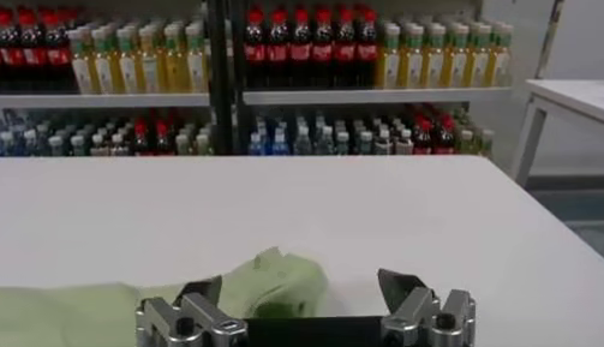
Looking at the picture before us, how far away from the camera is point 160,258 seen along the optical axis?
403mm

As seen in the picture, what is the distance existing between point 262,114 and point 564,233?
3.987 feet

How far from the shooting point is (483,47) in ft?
4.228

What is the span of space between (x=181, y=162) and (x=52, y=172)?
0.188 m

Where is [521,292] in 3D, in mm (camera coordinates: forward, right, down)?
(363, 202, 110)

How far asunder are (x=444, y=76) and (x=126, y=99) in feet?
3.359

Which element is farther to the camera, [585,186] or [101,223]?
[585,186]

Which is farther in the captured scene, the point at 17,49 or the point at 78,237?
the point at 17,49

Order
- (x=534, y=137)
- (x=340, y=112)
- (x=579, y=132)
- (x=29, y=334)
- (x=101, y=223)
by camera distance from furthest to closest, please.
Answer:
(x=579, y=132), (x=340, y=112), (x=534, y=137), (x=101, y=223), (x=29, y=334)

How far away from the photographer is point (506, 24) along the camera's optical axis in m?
1.376

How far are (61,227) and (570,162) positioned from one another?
2343 millimetres

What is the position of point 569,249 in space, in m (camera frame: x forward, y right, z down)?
(0.424, 0.286, 0.081)

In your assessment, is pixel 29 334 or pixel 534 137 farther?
pixel 534 137

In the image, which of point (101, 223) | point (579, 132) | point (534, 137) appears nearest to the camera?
point (101, 223)

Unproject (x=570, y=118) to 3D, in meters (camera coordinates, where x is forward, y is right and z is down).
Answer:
(1.027, 0.681, -0.139)

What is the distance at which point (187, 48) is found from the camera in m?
1.276

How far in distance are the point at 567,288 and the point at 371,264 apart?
0.180 m

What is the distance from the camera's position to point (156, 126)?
1.357 m

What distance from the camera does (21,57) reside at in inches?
48.40

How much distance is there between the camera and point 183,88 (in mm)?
1298

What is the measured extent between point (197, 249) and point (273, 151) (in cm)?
97.3

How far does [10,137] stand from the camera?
131.2 cm

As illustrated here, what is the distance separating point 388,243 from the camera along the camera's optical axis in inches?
17.05
